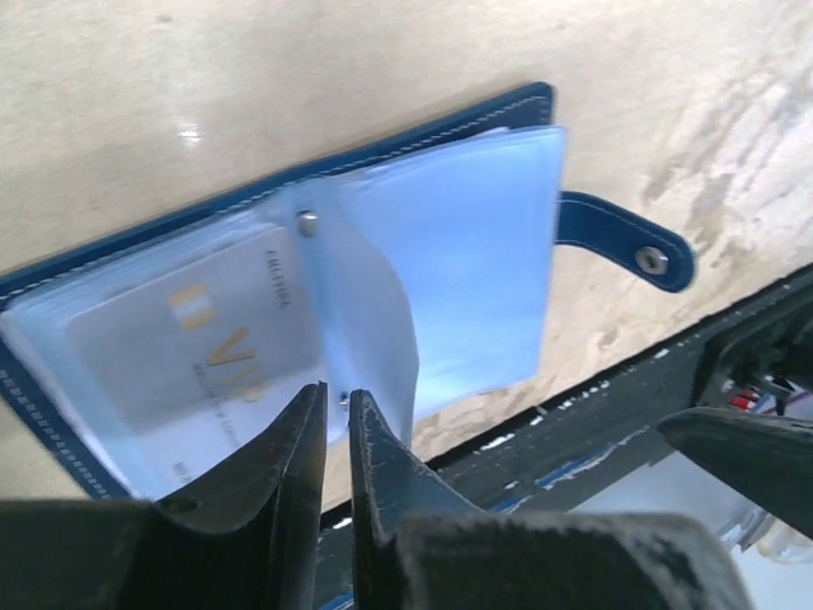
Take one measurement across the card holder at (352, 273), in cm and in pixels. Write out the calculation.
Real size ~ 17.8 cm
Opposite edges: (25, 424), (615, 206)
Apparent size = sqrt((615 - 25)**2 + (424 - 206)**2) = 629 px
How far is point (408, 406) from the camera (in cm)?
15.6
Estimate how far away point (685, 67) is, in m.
0.184
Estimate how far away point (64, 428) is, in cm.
13.3
